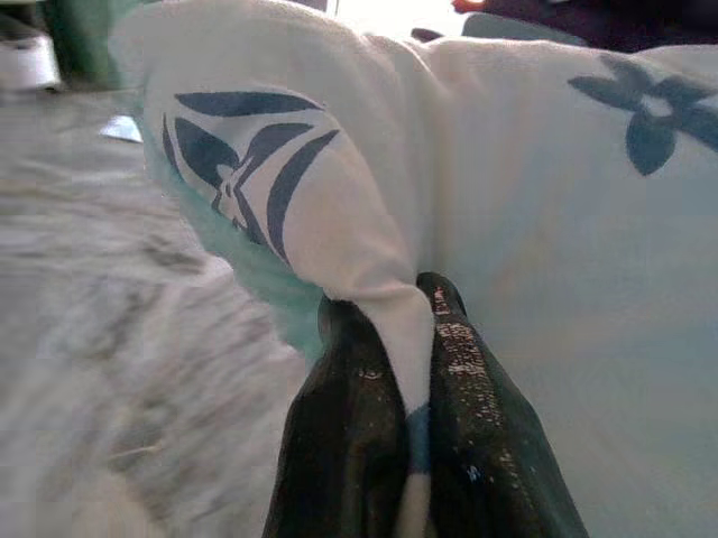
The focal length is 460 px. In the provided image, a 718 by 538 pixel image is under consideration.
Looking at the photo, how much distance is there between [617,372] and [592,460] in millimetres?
21

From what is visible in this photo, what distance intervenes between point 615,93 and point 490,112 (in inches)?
1.23

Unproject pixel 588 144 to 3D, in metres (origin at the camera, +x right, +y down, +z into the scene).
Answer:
(0.060, -0.034, 0.122)

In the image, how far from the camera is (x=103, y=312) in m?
1.016

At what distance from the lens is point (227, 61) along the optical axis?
108 mm

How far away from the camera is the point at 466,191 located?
0.366ft

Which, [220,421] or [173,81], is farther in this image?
[220,421]

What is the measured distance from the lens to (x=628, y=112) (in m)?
0.117

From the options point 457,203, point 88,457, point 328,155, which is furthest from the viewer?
point 88,457

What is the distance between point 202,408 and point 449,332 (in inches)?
36.93

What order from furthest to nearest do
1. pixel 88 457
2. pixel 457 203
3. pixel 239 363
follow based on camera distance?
pixel 239 363, pixel 88 457, pixel 457 203

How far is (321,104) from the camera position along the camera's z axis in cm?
10.2

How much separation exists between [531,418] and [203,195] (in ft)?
0.279

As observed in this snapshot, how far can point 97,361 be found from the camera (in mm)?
928

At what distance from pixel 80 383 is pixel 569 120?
102.1 centimetres

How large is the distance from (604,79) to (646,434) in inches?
3.54

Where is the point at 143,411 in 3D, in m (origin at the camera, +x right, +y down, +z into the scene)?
(-0.432, 0.277, 0.874)

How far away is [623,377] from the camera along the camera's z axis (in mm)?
98

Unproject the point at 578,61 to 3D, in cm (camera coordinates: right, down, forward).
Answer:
(5.8, -5.7, 12.3)

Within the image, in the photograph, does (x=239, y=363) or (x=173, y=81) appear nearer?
(x=173, y=81)

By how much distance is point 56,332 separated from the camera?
955 millimetres

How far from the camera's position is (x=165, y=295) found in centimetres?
108.9

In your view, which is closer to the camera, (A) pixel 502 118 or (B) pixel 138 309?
(A) pixel 502 118
